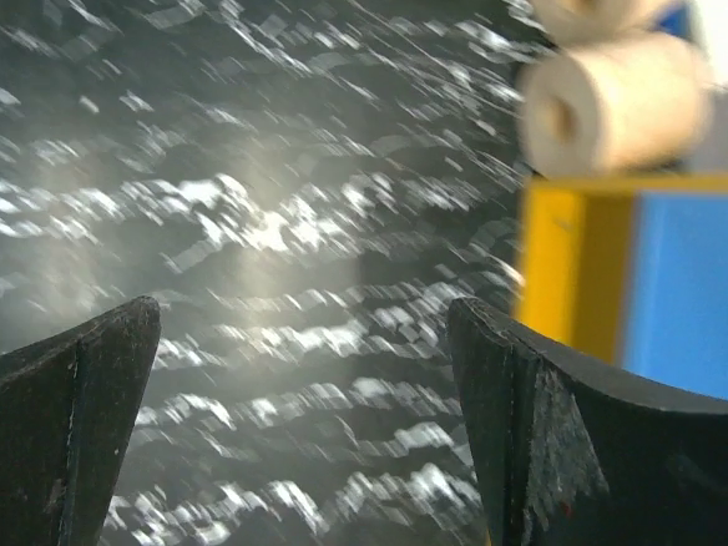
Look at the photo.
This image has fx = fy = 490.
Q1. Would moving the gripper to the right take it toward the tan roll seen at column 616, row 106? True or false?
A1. True

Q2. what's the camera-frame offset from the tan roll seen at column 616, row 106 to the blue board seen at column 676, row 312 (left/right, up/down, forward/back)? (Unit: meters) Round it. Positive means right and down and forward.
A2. [0.04, 0.16, -0.01]

